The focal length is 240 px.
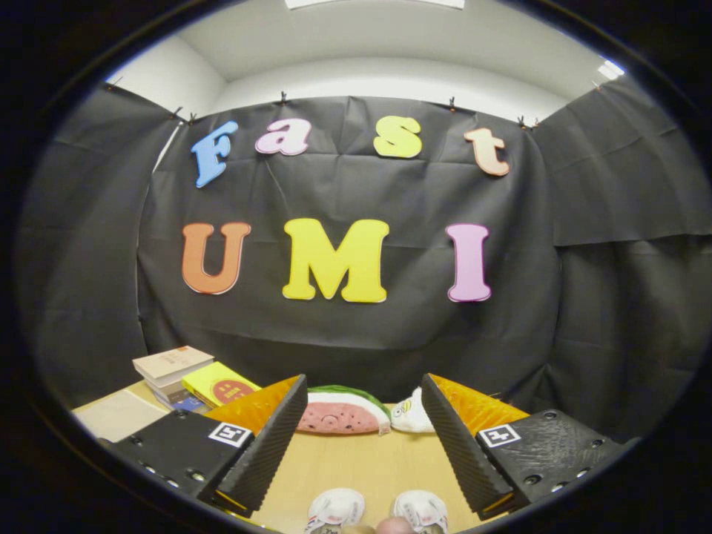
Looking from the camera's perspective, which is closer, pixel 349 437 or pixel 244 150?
pixel 349 437

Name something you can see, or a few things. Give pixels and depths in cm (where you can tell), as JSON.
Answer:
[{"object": "ceiling", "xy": [380, 53]}, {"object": "light wooden table", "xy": [366, 463]}, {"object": "watermelon-slice plush", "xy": [342, 411], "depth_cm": 45.5}]

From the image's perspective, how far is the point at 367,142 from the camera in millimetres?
791

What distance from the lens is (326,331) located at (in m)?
0.757

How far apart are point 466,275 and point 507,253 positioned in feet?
0.698

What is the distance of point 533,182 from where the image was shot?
748 millimetres

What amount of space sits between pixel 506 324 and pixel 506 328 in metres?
0.021

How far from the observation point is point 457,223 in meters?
0.765

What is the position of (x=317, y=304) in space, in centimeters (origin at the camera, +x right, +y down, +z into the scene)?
(-12.9, 14.0, 77.0)

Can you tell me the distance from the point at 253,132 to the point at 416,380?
52.07 inches

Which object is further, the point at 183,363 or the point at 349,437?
the point at 183,363

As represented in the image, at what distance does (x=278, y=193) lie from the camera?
0.800m

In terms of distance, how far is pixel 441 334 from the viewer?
2.450 ft

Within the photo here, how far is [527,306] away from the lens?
726 mm

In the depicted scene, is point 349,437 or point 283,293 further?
point 283,293

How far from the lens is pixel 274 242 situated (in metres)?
0.796

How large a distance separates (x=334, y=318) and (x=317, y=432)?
0.421 metres

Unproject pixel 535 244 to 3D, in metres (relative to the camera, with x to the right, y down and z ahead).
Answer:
(0.696, -0.106, 0.733)
